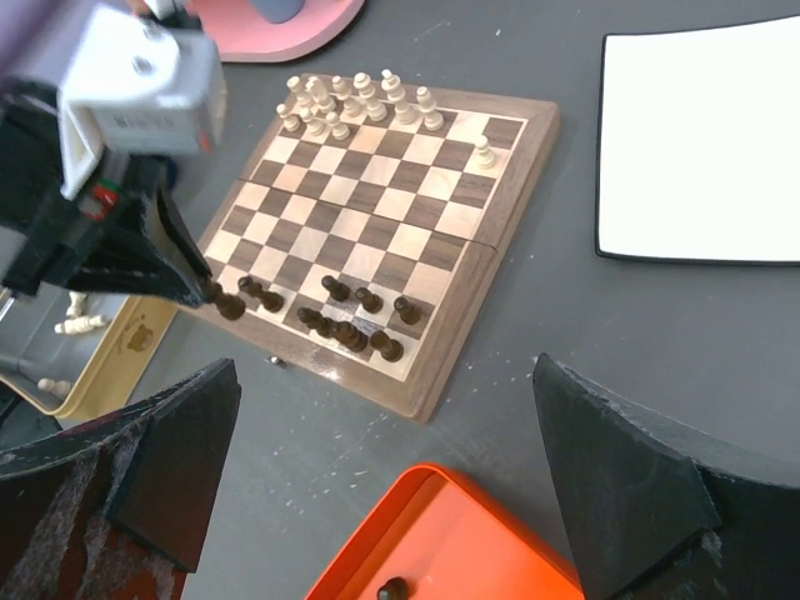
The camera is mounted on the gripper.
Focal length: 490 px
The board near [390, 209] lies ahead of the gripper tips, along the gripper axis, by 253 millimetres.
Measured at the fingertips, my distance to the dark brown pawn near [390, 349] is 212 millimetres.
